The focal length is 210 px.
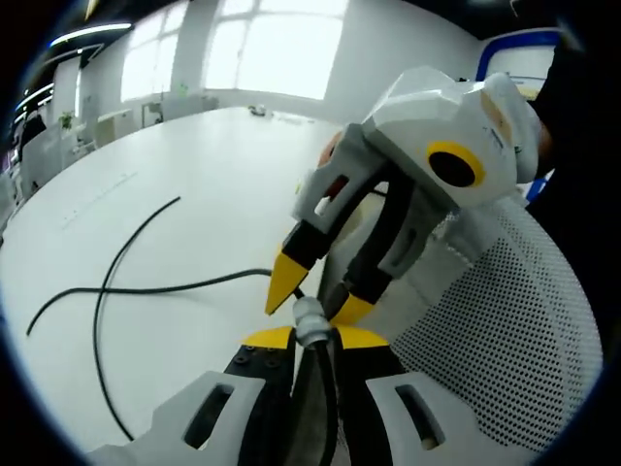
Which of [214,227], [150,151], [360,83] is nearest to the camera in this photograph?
[214,227]

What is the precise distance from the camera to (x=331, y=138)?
1.077m

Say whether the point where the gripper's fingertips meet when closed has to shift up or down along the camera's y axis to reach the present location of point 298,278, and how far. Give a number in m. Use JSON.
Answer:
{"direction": "up", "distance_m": 0.034}

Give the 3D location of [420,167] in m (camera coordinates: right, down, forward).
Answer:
(0.050, -0.032, 0.083)

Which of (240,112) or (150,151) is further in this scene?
(240,112)

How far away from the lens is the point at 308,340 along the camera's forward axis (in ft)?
0.342

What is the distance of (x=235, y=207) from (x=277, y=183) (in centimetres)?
15.1

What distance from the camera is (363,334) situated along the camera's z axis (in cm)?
9.3

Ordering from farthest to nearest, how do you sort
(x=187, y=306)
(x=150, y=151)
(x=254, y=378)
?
(x=150, y=151), (x=187, y=306), (x=254, y=378)

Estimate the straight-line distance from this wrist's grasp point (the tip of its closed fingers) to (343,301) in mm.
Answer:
24

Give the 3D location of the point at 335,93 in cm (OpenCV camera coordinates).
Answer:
(23.2, -154.4, 184.3)

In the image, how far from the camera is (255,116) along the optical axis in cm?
125.2

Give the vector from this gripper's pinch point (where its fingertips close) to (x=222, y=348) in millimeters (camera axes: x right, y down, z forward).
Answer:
(-102, 63, 67)

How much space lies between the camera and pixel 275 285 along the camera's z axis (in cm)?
12.0

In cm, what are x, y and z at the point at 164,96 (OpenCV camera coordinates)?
(-222.3, -206.9, 190.1)

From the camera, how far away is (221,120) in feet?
3.357

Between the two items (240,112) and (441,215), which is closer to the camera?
(441,215)

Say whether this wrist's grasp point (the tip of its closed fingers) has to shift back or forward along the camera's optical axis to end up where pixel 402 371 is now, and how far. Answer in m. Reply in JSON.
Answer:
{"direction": "back", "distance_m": 0.055}

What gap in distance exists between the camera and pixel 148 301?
190mm

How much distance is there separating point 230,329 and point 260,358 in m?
0.157

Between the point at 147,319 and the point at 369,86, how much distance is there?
94.53 inches

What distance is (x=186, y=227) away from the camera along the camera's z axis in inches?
12.02

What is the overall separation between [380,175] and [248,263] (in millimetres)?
230

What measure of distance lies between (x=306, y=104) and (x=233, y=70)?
108.6 centimetres

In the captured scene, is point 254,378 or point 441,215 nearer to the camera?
point 254,378

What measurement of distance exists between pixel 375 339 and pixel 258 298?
0.188 m

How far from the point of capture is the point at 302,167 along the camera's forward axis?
0.610 metres
